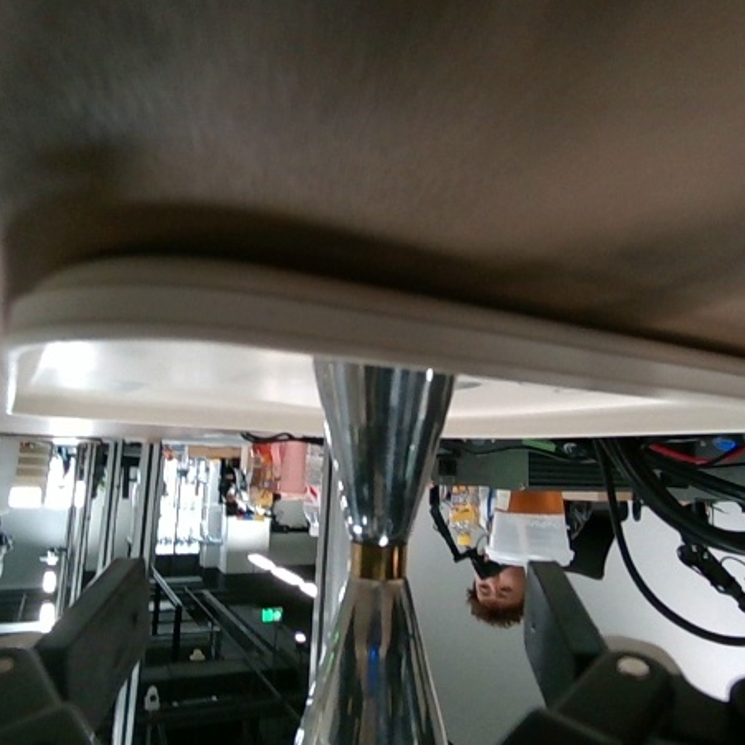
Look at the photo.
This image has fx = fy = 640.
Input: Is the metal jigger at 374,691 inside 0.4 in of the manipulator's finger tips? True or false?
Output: false
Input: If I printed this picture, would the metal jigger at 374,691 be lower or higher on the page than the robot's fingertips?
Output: lower
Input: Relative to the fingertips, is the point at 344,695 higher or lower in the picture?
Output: lower
